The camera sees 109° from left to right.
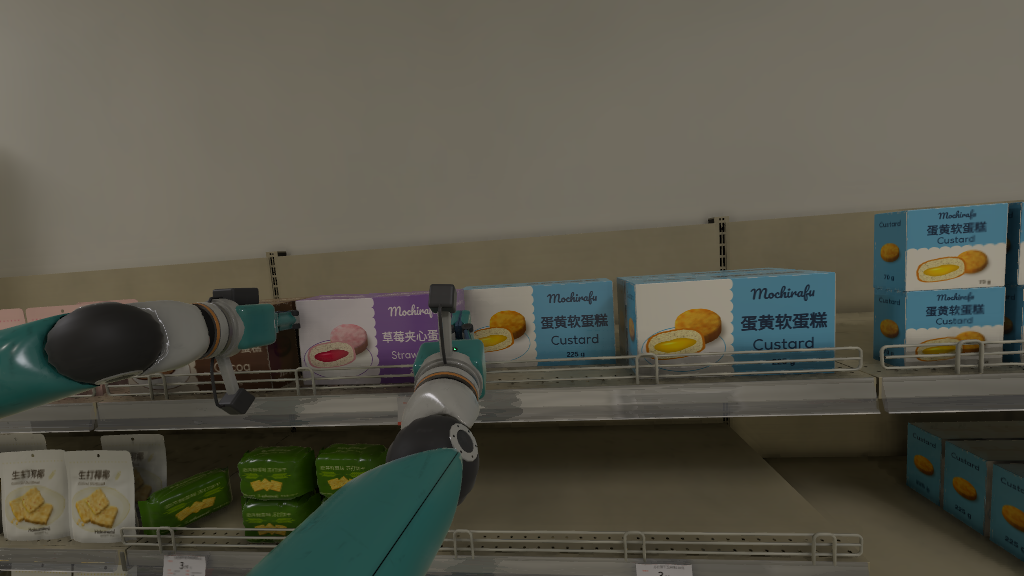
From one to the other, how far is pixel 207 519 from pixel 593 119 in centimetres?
106.5

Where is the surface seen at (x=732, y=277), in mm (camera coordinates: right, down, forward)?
(278, -13, 463)

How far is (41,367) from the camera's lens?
30.1 centimetres

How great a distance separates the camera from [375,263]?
0.876m

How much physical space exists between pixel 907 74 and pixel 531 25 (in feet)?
2.593

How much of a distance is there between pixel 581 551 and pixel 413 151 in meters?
0.847

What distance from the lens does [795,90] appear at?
0.784m

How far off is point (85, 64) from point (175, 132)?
296 millimetres

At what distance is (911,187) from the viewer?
780 mm

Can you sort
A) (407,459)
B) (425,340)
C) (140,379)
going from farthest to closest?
(140,379) > (425,340) > (407,459)

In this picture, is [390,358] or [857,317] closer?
[390,358]

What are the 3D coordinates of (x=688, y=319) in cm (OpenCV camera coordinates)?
(22.3, 4.0, 46.5)

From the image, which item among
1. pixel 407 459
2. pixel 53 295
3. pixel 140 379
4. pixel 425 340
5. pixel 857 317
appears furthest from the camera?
pixel 53 295

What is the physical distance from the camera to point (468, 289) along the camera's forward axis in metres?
0.566

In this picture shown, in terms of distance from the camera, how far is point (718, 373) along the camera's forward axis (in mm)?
456

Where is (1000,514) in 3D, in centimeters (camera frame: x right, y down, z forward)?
(73.6, 34.1, 55.5)

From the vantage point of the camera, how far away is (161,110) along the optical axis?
0.933 meters

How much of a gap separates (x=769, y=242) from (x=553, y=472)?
653 millimetres

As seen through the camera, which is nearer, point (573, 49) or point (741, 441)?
point (741, 441)

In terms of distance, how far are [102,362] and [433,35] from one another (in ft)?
2.808

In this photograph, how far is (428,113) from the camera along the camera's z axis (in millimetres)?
867

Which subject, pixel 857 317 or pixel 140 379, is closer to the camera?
pixel 140 379

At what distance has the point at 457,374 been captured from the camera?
1.147ft
